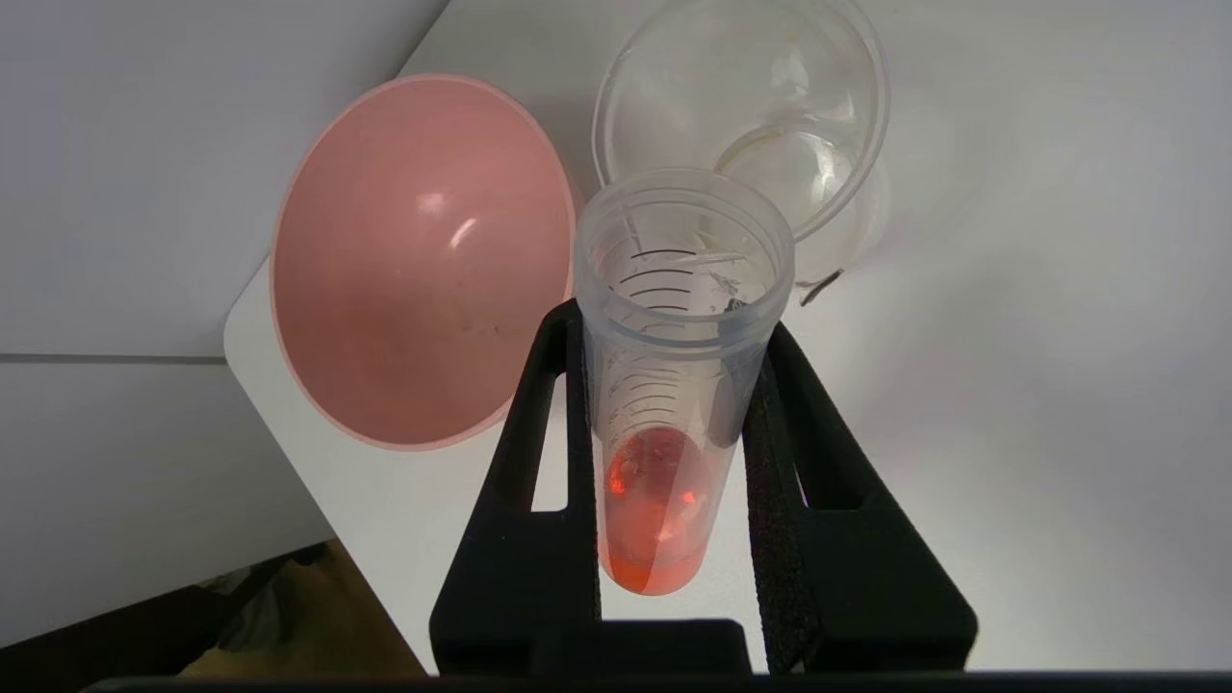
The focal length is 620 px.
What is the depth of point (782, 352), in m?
0.108
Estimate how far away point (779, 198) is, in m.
0.265
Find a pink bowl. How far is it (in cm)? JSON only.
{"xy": [421, 277], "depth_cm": 31.7}
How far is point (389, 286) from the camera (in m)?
0.310
